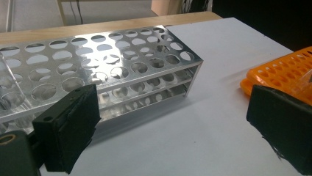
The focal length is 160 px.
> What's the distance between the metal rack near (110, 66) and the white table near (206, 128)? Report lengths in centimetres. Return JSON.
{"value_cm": 15.4}
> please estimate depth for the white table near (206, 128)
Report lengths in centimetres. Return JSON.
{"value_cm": 22.5}
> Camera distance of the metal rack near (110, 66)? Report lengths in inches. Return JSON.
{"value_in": 6.8}
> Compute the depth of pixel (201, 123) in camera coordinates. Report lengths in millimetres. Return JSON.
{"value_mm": 230}
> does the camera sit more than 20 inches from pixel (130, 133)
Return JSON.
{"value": false}
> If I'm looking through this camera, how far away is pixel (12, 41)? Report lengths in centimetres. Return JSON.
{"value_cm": 32.2}
